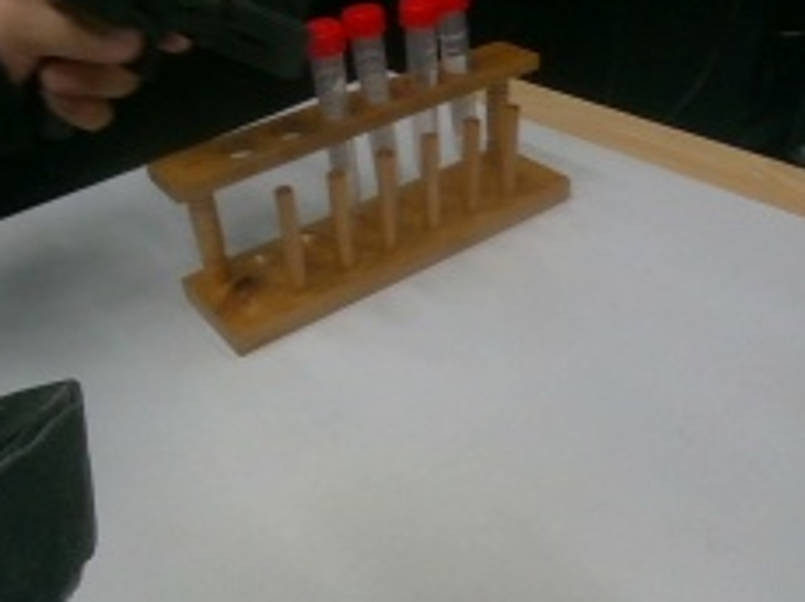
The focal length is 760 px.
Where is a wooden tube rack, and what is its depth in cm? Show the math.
Pixel: (264, 288)
Edges: (200, 256), (517, 137)
Size in the image = sqrt((517 - 200)^2 + (256 - 137)^2) = 339 px
True size: about 20.1 cm
Distance from the camera = focal length * true size / size in the image = 760 * 20.1 / 339 = 45.1 cm
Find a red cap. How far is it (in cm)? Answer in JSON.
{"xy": [327, 29], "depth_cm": 36.9}
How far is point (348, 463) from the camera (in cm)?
33.2
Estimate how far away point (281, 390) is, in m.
0.372
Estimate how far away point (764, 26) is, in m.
1.444
